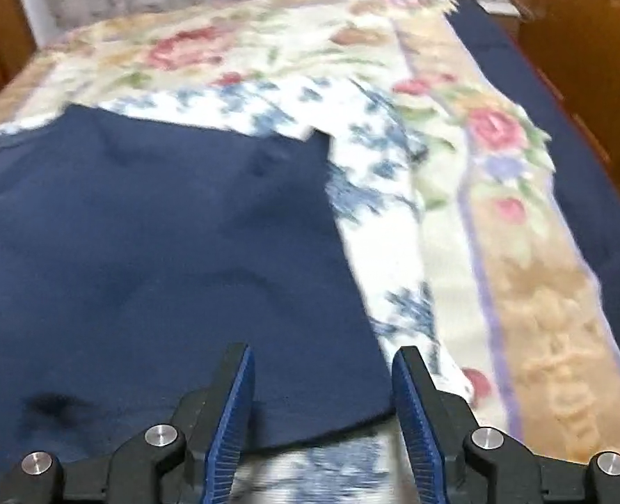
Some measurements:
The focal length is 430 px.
- point (141, 35) camera distance: 1155 mm
- foreground pick, point (452, 44) vs point (363, 384): point (363, 384)
- point (483, 171) distance from viewpoint: 608 mm
- point (240, 214) range from camera: 205 mm
- Distance (point (240, 214), point (483, 171)): 512 mm
- more distant: point (184, 10) or point (364, 447): point (184, 10)
